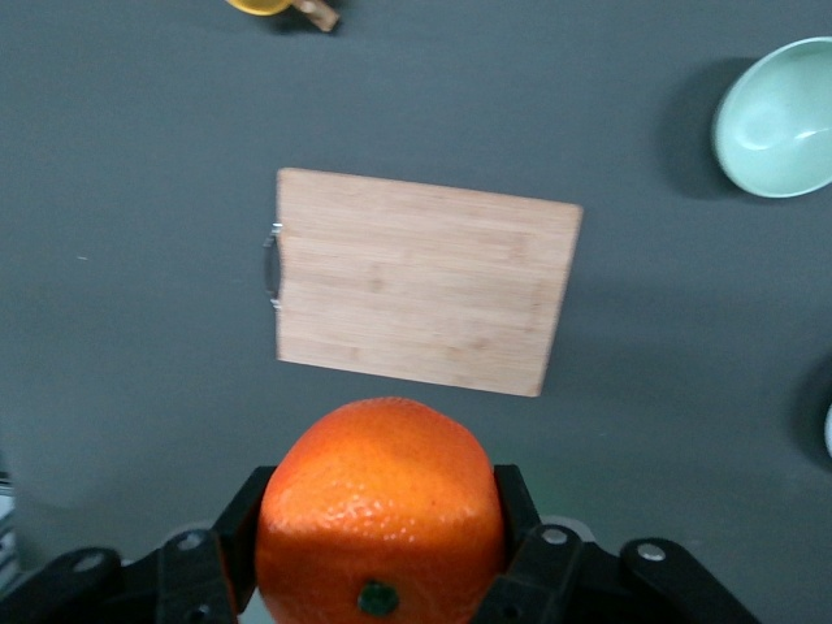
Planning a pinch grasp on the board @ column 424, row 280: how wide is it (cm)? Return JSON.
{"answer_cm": 23.8}

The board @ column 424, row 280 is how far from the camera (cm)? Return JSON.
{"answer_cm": 58.2}

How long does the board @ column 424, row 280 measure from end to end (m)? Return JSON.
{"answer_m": 0.348}

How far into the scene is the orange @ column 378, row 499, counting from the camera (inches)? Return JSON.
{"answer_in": 5.0}

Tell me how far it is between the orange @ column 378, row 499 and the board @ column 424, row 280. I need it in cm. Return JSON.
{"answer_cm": 46.5}

